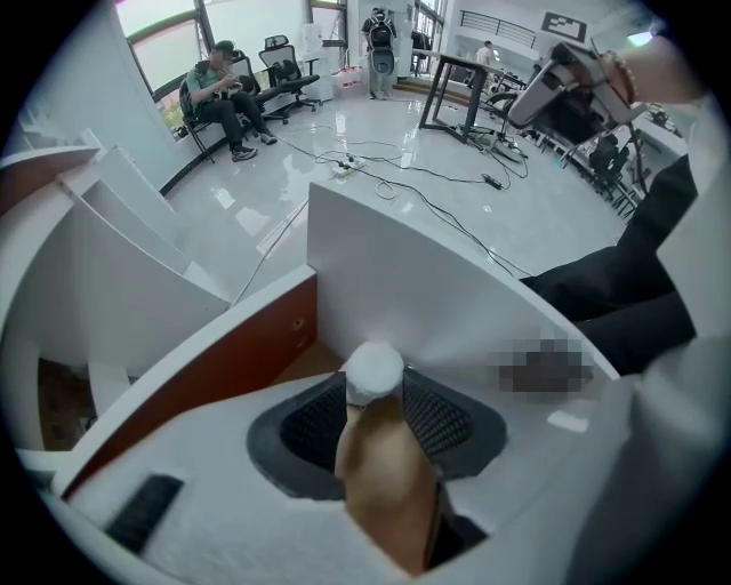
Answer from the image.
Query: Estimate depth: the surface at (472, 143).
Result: Around 121.8 centimetres
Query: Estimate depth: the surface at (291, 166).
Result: Around 101.1 centimetres
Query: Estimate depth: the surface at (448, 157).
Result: Around 108.5 centimetres
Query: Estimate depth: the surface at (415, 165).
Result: Around 100.4 centimetres
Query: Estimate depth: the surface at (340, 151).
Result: Around 107.8 centimetres
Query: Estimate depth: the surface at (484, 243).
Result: Around 75.0 centimetres
